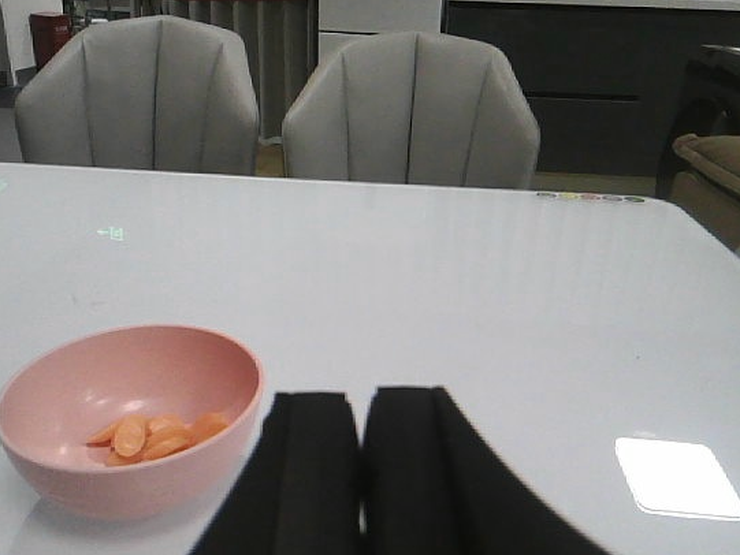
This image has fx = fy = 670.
### If I'm looking through this camera, how far away is the spot at (138, 89), in millimetres? Roughly is fine.
about 1373 millimetres

### Camera-to-spot at (699, 468) range, in millimetres? Roughly is fine.
about 416 millimetres

### how far away is the spot at (696, 103) from the camera in this shot
Measure in millimetres. Roughly is fine.
about 1977 millimetres

### I'd like the distance from the camera to the spot at (118, 64). Measure in millimetres. Roughly is fine.
about 1354 millimetres

### Check if the spot at (431, 287) is closer to camera than the spot at (322, 383).
no

### Depth estimate for the spot at (514, 305), please. Measure in millimetres. Roughly is fine.
about 600 millimetres

### Straight-line distance, the spot at (699, 468) to the spot at (514, 305), in millimetres? Roughly is fine.
about 216 millimetres

